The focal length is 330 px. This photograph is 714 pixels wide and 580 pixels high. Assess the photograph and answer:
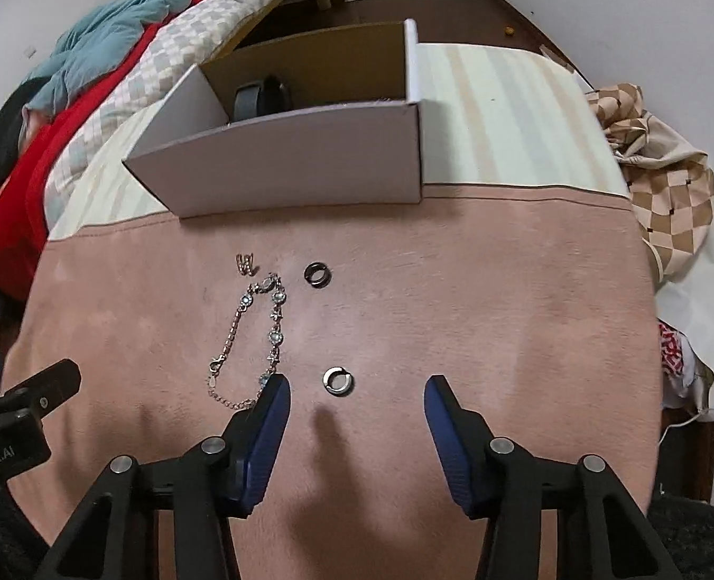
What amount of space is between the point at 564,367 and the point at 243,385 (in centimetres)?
16.0

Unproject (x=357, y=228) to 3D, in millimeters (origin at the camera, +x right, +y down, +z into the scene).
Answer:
(0, -34, 181)

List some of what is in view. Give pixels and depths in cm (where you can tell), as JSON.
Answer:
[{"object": "silver bracelet", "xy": [252, 341]}, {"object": "silver ring", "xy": [337, 379]}, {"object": "pink cloth", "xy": [464, 310], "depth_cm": 15.1}, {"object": "white cardboard box", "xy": [305, 150], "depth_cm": 15.0}, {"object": "checked brown cloth", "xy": [660, 187]}, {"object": "dark ring", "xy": [318, 274]}]

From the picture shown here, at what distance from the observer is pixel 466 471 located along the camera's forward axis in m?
0.070

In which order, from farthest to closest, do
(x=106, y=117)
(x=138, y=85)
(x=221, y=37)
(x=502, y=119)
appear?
1. (x=221, y=37)
2. (x=138, y=85)
3. (x=106, y=117)
4. (x=502, y=119)

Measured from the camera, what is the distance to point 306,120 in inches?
5.18

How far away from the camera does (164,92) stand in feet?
1.368

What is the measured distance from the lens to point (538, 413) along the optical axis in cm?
12.5

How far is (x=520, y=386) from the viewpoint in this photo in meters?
0.132

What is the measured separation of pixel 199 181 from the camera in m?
0.174

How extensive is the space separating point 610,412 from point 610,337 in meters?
0.039

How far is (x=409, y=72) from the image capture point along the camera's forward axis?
12.9 centimetres

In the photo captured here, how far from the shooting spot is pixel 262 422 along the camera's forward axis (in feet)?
0.287

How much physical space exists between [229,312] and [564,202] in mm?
210

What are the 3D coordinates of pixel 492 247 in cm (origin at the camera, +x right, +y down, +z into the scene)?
(7.2, -2.3, 16.2)

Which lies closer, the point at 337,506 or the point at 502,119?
the point at 337,506

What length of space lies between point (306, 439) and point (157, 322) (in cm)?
12.4

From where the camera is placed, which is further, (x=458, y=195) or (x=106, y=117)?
(x=106, y=117)
